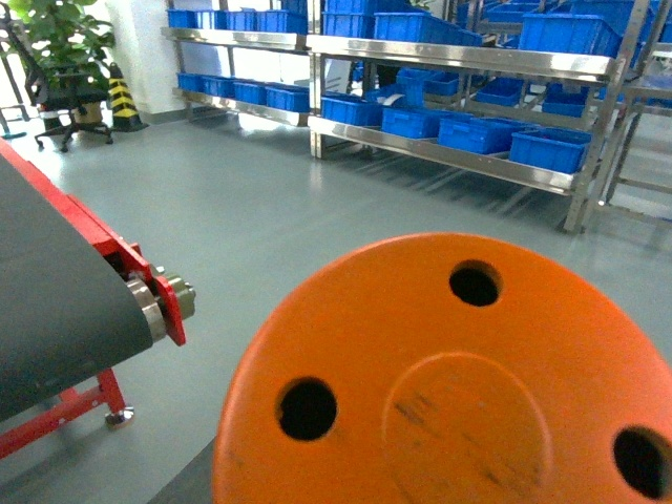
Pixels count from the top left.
How far off is the orange cap at <452, 378> from whoever took this picture?
Around 0.078 metres.

Is point <386, 21> more distant from the camera than 1 metre? Yes or no?
Yes.

How far off is point <414, 45> from whoever took this picture?
Around 2.436 metres.

Would point <461, 479> be more than 0.04 metres from the camera in this shot? Yes or no?
Yes.

Depth to point <353, 37>, please.
Around 2.689 metres.

Give the depth of point <301, 411> relative to the camera.
Around 0.083 metres.

